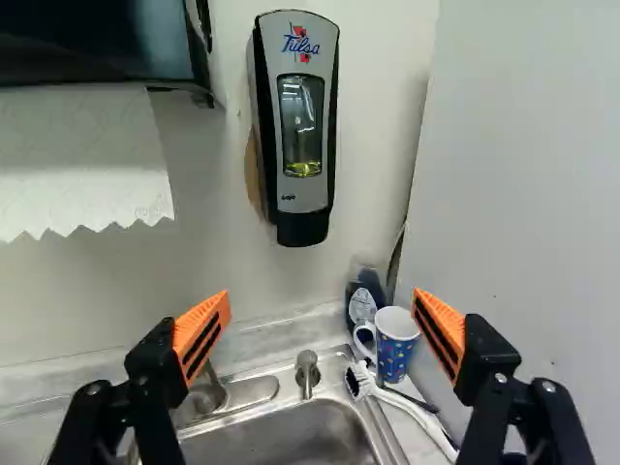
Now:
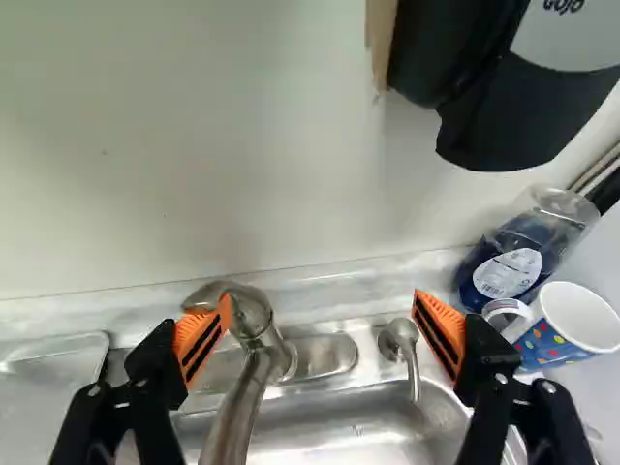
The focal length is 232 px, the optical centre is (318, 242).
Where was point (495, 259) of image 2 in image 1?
[352, 298]
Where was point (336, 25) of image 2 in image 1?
[236, 199]
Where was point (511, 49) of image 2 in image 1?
[280, 210]
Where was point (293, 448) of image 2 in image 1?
out of view
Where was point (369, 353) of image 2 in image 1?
[288, 383]
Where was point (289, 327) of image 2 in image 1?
[227, 375]
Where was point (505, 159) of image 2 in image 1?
[300, 242]
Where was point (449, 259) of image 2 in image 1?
[338, 306]
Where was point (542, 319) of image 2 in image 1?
[376, 328]
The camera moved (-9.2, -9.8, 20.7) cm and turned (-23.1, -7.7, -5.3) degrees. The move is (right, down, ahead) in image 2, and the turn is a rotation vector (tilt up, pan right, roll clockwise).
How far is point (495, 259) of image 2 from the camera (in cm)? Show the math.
Match in image 1: (352, 298)
Lens distortion: small
Corrected for the turn = (352, 298) rotated by (23.1, 7.7, 5.3) degrees = (383, 208)
Disparity in x = 383 − 495 = -112 px
Pixels from centre = 383 − 318 = 65 px
Depth = (focal length × move right − pixels from centre × move ahead) ÷ disparity = (232 × (-9.2) − 65 × 20.7) ÷ (-112) = (-2134.4 − 1345.5) ÷ (-112) = -3479.9 ÷ (-112) = 31.1 cm
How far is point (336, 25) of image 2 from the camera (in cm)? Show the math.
Match in image 1: (236, 199)
Lens distortion: small
Corrected for the turn = (236, 199) rotated by (23.1, 7.7, 5.3) degrees = (268, 85)
Disparity in x = 268 − 336 = -68 px
Pixels from centre = 268 − 318 = -50 px
Depth = (focal length × move right − pixels from centre × move ahead) ÷ disparity = (232 × (-9.2) − (-50) × 20.7) ÷ (-68) = (-2134.4 − (-1035)) ÷ (-68) = -1099.4 ÷ (-68) = 16.2 cm
